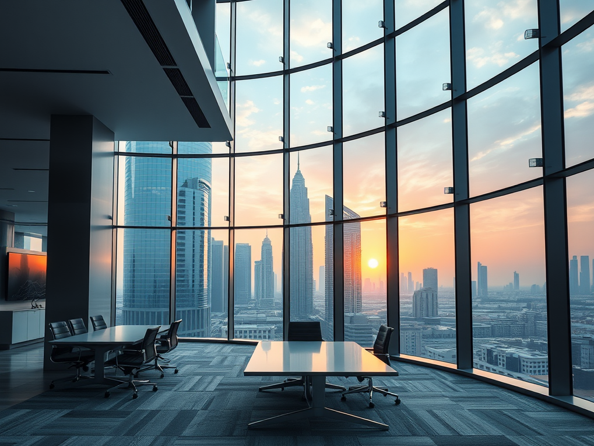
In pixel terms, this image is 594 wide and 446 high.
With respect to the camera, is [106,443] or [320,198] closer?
[106,443]

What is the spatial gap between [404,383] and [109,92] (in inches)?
231

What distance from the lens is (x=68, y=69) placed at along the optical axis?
20.3ft

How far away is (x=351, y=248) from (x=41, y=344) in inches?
292

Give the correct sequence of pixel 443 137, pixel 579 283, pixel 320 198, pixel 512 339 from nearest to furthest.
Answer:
pixel 579 283
pixel 512 339
pixel 443 137
pixel 320 198

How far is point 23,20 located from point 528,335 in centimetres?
679

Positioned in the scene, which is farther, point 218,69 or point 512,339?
point 218,69

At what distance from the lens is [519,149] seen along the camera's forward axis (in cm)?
620

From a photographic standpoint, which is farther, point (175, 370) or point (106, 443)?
point (175, 370)

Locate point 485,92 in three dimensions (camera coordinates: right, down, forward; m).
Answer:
(2.66, -1.84, 6.79)

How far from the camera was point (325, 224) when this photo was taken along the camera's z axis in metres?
9.57

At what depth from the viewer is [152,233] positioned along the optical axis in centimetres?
1084

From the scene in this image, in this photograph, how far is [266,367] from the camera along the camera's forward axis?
4.51m

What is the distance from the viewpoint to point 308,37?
399 inches

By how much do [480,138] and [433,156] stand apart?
3.41 feet

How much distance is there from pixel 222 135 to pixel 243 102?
1.88 meters

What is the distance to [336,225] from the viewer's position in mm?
9415

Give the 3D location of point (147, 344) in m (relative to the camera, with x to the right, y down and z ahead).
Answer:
(-1.98, 1.61, 6.39)

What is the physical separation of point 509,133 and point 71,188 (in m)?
6.69

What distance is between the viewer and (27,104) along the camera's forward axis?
7.33 m

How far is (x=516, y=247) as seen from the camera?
249 inches

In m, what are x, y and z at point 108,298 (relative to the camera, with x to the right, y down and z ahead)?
(-3.36, 1.34, 8.57)

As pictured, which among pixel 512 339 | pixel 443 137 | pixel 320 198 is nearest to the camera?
pixel 512 339
